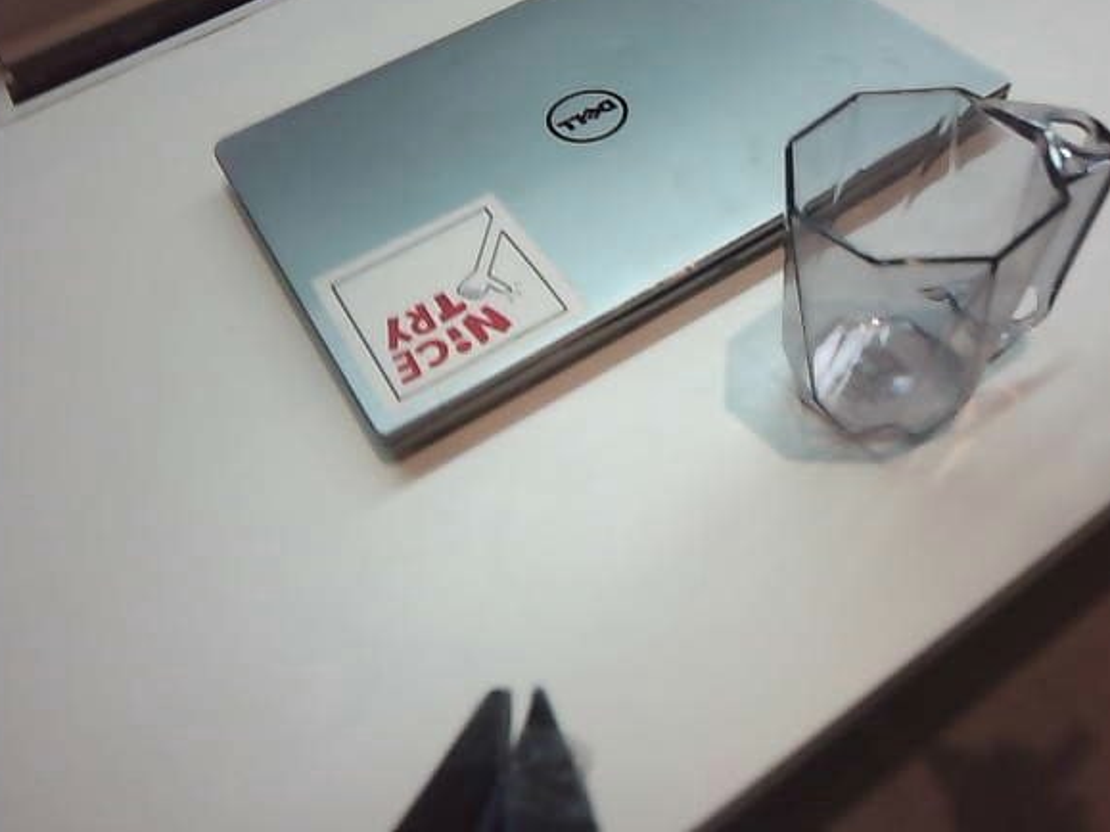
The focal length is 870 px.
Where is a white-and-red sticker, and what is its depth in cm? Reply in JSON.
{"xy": [461, 286], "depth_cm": 36.7}
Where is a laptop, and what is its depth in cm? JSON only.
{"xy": [495, 200], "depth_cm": 39.6}
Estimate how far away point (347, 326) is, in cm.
36.1
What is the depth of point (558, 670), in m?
0.285
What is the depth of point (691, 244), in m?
0.366
